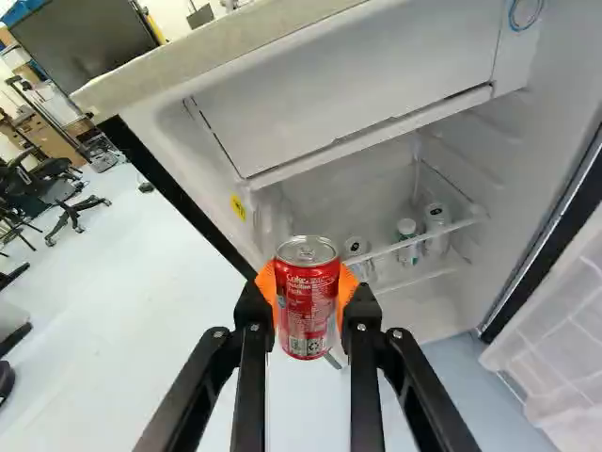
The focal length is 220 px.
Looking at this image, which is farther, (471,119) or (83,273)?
(83,273)

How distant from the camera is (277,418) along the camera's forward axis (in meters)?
0.669

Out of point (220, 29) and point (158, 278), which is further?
point (158, 278)

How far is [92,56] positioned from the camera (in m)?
2.759

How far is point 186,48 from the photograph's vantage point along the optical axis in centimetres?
14.0

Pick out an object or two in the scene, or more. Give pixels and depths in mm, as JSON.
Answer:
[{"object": "red can", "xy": [308, 306], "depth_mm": 179}, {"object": "small bottle", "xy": [406, 243], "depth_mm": 460}, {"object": "open fridge", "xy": [376, 160], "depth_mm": 615}]

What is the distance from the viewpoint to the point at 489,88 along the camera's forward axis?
0.902 ft

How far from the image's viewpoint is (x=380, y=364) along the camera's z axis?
4.55 inches

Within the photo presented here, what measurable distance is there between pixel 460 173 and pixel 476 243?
0.165 m

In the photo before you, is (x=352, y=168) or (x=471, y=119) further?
(x=352, y=168)

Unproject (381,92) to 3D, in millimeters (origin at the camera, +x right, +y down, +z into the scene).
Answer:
(82, -161, 252)

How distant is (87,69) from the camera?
282.7 centimetres

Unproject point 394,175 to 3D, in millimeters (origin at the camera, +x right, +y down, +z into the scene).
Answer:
(249, -174, 654)

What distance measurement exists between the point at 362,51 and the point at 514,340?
55.7 centimetres

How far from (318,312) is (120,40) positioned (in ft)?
13.982

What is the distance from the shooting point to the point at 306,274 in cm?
16.9

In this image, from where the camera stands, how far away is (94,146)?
3.908 m

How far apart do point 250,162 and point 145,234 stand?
181.2 centimetres
